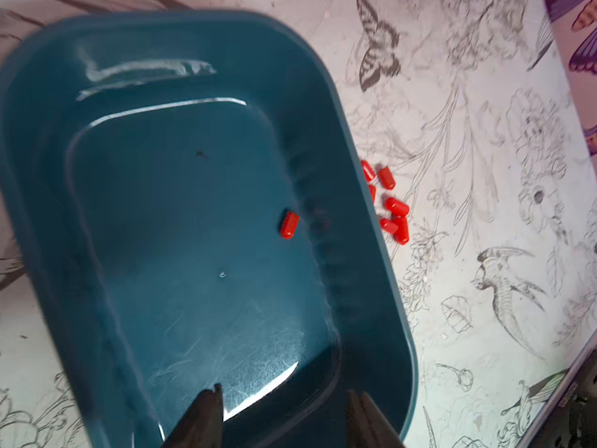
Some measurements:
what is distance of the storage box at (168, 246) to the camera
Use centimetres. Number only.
18.9

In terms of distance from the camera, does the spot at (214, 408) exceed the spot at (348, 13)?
no

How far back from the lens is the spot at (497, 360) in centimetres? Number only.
33.9

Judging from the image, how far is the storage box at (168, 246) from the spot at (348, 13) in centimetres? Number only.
24.2

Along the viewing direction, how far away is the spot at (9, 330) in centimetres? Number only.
15.1

